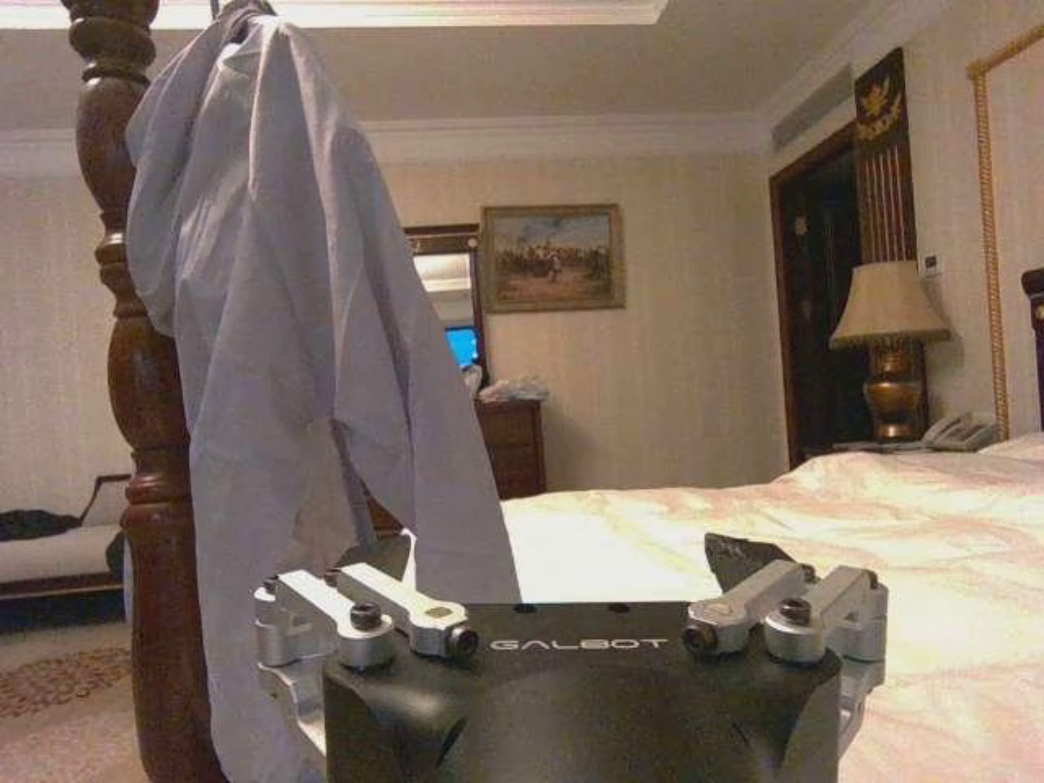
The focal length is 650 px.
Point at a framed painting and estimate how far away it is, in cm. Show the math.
Location: (548, 256)
Edges: (482, 260), (623, 256)
Apparent size = √((623 - 482)² + (260 - 256)²) = 141 px
True size ≈ 84.2 cm
Depth = focal length · true size / apparent size = 650 · 84.2 / 141 = 388.2 cm
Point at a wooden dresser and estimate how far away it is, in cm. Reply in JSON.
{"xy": [513, 433], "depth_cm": 327.5}
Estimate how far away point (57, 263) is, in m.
3.502
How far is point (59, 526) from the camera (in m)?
3.365
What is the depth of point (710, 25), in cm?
294.1
